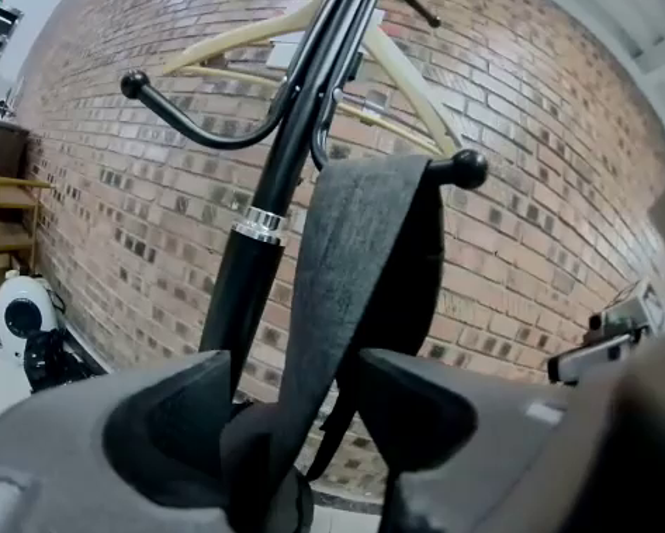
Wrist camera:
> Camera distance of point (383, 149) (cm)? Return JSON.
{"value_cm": 43.9}
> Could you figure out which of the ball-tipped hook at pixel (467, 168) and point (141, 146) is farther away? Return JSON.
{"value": "point (141, 146)"}
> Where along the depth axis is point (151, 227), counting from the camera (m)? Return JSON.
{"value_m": 0.480}
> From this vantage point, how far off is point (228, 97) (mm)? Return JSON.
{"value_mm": 424}
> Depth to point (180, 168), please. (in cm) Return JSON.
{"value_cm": 45.4}
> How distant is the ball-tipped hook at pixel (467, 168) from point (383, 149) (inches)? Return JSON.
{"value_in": 16.2}
